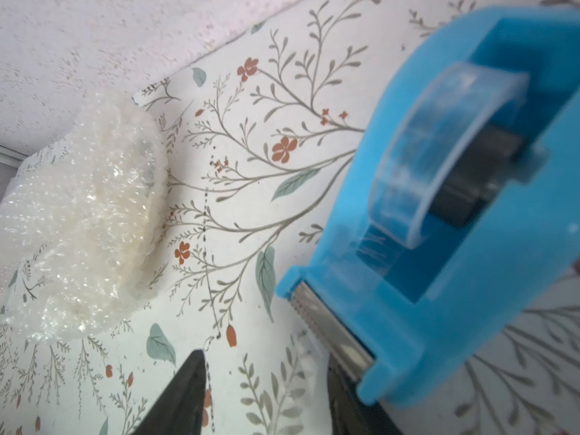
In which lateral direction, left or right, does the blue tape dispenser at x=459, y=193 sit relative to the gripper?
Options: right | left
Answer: right
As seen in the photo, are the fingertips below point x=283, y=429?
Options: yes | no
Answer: no
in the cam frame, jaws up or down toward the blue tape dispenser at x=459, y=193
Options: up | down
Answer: up
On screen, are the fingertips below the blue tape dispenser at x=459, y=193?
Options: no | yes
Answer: yes
